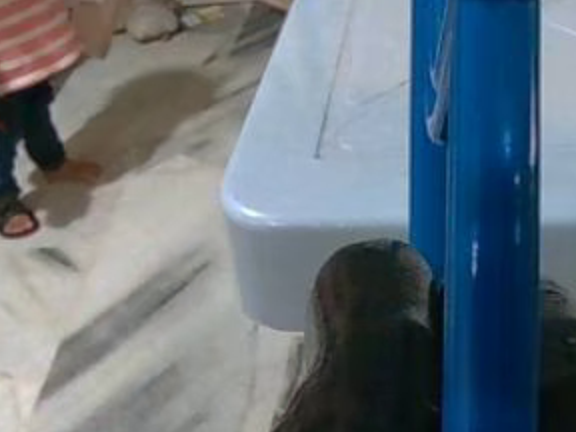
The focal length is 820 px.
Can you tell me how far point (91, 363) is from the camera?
48.38 inches

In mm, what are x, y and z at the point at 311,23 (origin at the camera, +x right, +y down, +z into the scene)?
(10, -76, 322)

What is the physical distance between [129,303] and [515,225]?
129.3cm

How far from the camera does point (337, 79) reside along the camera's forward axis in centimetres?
28.3

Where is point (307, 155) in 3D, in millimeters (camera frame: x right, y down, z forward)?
(6, -18, 246)

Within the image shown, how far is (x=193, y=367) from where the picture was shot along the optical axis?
1.180m

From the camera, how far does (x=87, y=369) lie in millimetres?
1220

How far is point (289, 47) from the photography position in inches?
12.15

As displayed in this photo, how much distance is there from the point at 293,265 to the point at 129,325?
108.2 cm

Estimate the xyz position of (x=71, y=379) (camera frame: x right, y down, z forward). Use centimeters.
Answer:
(-31.3, 23.9, 121.2)

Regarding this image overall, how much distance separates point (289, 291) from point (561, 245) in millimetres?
79

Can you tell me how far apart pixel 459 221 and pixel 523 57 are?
0.043ft

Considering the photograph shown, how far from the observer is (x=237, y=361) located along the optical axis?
46.20 inches

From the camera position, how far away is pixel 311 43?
0.308m

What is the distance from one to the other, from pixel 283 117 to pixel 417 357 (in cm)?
20.4

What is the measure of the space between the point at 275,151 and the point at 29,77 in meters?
1.253

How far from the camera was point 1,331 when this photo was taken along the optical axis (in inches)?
52.14

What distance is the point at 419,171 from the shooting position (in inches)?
4.77
